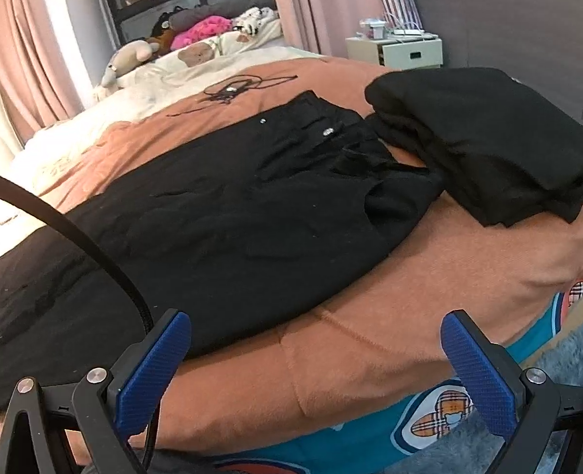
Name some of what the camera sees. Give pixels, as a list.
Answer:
- nightstand (397,50)
- black cable (231,89)

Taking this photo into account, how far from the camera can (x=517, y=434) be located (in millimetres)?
42

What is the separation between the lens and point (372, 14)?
1.256 meters

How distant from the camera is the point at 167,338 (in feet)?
0.305

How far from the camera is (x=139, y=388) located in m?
0.072

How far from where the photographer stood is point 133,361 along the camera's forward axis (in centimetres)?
7.7

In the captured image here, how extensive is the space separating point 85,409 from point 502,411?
10.7 centimetres

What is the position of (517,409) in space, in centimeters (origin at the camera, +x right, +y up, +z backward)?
(5.6, -4.5, -5.2)

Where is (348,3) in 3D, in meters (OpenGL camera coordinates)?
(0.270, 1.193, -1.210)

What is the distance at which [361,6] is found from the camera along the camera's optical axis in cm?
122.5

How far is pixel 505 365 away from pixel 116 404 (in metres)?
0.107

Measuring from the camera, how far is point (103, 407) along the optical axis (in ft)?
0.188

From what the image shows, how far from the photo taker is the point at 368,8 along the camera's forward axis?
48.54 inches
